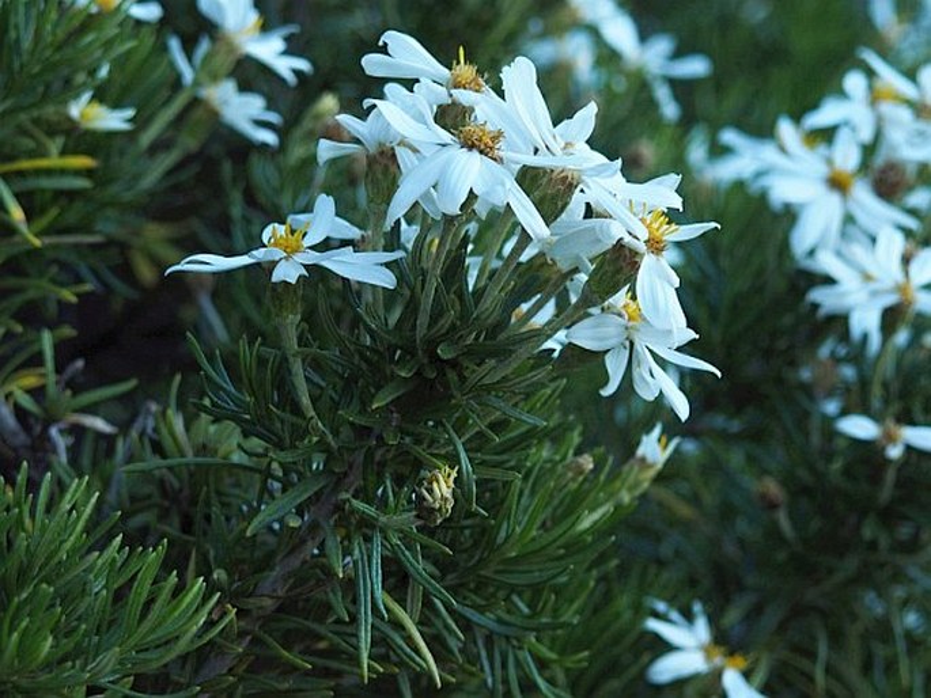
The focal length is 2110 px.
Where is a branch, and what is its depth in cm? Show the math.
Pixel: (282, 573)
Endpoints: (200, 685), (360, 451)
Apparent size = sqrt((360 - 200)**2 + (685 - 451)**2) = 283 px
Physical size ~ 3.8 cm
Distance = focal length * physical size / apparent size = 2110 * 3.8 / 283 = 28.3 cm
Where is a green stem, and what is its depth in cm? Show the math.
Pixel: (299, 374)
Endpoints: (282, 315), (330, 446)
Apparent size = sqrt((330 - 282)**2 + (446 - 315)**2) = 140 px
Physical size ~ 1.8 cm
Distance = focal length * physical size / apparent size = 2110 * 1.8 / 140 = 27.1 cm
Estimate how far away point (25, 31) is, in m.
0.325
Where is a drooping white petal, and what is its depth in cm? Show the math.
Pixel: (211, 264)
Endpoints: (165, 270), (258, 260)
Apparent size = sqrt((258 - 165)**2 + (270 - 260)**2) = 94 px
Physical size ~ 1.2 cm
Distance = focal length * physical size / apparent size = 2110 * 1.2 / 94 = 26.9 cm
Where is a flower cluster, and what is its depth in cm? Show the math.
Pixel: (541, 194)
Endpoints: (367, 56), (715, 371)
Apparent size = sqrt((715 - 367)**2 + (371 - 56)**2) = 469 px
Physical size ~ 6.1 cm
Distance = focal length * physical size / apparent size = 2110 * 6.1 / 469 = 27.4 cm
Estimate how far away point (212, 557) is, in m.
0.292
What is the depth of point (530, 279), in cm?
28.1
